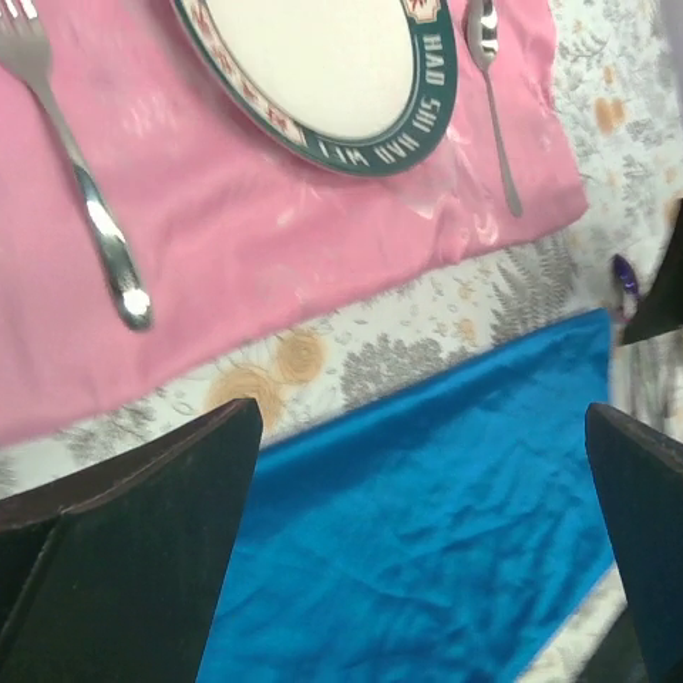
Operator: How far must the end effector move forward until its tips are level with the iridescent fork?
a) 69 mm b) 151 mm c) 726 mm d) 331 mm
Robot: b) 151 mm
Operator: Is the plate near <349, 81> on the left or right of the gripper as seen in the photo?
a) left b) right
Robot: a) left
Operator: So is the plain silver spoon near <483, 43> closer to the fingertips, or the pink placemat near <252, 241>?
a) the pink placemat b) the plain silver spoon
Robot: a) the pink placemat
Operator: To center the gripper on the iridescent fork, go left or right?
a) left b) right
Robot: a) left
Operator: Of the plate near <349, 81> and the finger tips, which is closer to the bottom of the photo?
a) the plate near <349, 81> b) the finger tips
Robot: b) the finger tips
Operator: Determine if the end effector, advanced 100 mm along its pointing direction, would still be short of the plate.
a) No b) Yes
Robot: b) Yes
